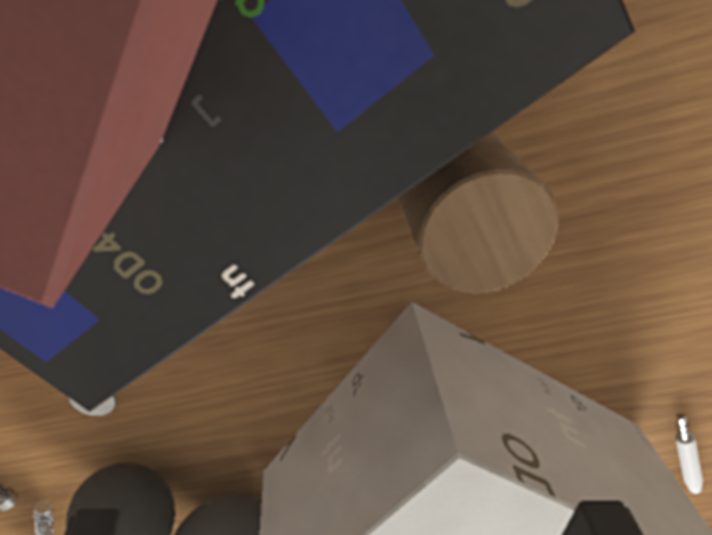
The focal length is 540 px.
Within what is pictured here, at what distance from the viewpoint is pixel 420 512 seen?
0.473 feet

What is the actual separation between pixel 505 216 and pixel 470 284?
0.061 ft

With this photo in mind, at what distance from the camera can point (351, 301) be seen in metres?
0.191

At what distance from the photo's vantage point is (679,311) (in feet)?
0.673

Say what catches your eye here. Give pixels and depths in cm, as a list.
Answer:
- cylinder [482, 218]: 13.0 cm
- box [458, 515]: 14.6 cm
- plug [687, 454]: 23.5 cm

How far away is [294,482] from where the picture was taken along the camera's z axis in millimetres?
200

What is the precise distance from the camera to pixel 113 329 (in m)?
0.099

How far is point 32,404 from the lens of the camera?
0.202 meters

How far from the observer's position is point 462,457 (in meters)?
0.134

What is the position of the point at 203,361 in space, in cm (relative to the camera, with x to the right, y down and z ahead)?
(-5.8, 3.5, 19.8)

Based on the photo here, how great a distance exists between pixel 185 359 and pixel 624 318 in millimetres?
159

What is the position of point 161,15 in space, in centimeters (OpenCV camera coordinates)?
(-1.3, -1.7, 3.8)

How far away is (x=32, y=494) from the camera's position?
229 mm
